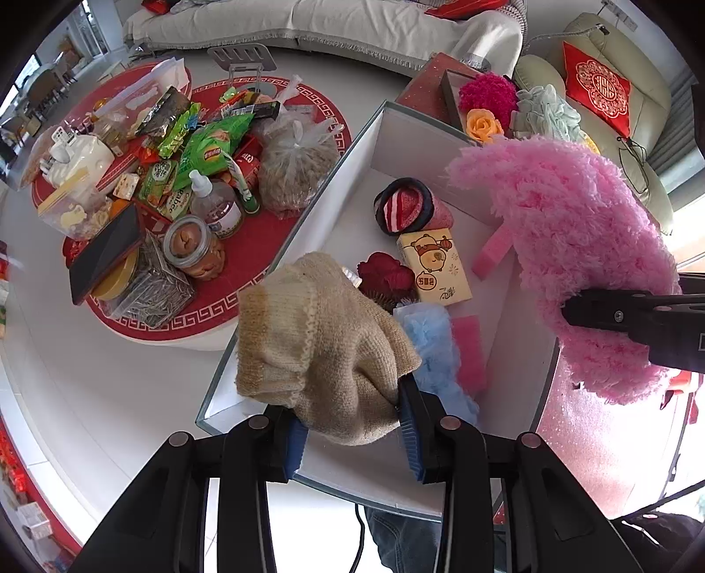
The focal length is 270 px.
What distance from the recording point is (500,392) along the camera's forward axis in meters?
0.205

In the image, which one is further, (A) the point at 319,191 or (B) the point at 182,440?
(A) the point at 319,191

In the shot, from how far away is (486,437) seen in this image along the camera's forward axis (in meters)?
0.072

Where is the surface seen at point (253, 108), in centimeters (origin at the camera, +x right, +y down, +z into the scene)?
(-21.5, -40.8, 44.1)

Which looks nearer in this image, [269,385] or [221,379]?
[269,385]

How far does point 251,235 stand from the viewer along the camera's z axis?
1.491ft

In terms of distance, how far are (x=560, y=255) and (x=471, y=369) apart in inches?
6.23

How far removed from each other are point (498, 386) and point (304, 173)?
40.9 cm

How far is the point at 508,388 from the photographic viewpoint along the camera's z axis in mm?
196

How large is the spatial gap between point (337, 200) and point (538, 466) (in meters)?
0.221

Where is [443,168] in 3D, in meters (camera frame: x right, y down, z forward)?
(0.088, -0.133, 0.238)

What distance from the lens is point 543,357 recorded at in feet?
0.556

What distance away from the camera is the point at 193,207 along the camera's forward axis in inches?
15.09

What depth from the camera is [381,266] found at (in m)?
0.219

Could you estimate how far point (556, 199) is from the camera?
82 millimetres

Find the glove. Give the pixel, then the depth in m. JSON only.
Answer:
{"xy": [324, 353], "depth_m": 0.074}

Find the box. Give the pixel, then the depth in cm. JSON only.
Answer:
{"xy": [410, 146], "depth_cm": 23.1}

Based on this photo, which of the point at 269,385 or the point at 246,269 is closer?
the point at 269,385
